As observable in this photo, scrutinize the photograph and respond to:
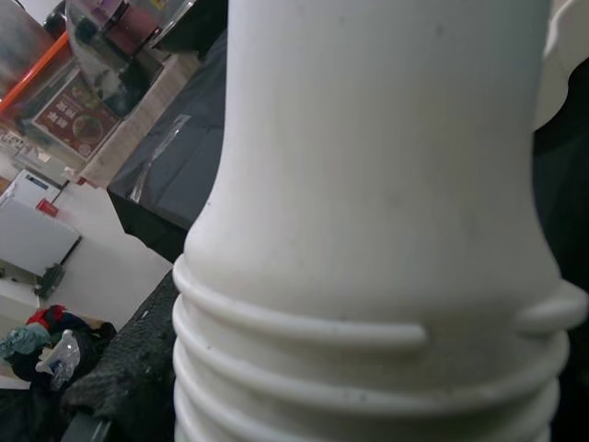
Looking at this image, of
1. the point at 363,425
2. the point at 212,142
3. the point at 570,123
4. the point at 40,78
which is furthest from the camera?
the point at 40,78

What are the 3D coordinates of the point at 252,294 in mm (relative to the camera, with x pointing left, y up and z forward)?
(7, -11, 57)

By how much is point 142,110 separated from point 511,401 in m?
1.285

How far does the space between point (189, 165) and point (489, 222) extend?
46.5 centimetres

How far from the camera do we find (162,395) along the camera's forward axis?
0.212 feet

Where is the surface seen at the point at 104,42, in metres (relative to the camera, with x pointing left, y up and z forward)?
(0.589, 0.549, 1.129)

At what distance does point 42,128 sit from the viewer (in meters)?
1.066

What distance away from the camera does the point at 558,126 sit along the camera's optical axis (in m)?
0.177

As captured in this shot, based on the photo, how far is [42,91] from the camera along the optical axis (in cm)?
105.6

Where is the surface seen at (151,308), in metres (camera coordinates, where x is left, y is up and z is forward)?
(0.030, -0.018, 0.078)

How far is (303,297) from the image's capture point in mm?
52

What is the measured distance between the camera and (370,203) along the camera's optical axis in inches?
2.12

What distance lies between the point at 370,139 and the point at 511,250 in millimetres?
29

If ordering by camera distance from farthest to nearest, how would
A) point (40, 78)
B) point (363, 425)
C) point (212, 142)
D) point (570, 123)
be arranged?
point (40, 78) → point (212, 142) → point (570, 123) → point (363, 425)

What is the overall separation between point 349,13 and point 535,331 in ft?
0.181

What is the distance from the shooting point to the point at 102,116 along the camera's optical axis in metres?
1.147

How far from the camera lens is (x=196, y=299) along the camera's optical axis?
2.54 inches

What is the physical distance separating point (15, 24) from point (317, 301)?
1380 millimetres

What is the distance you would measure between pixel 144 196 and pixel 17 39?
892 mm

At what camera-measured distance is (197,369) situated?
0.202ft

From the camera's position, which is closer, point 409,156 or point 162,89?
point 409,156

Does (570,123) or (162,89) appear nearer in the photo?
(570,123)

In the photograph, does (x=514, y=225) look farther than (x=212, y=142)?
No
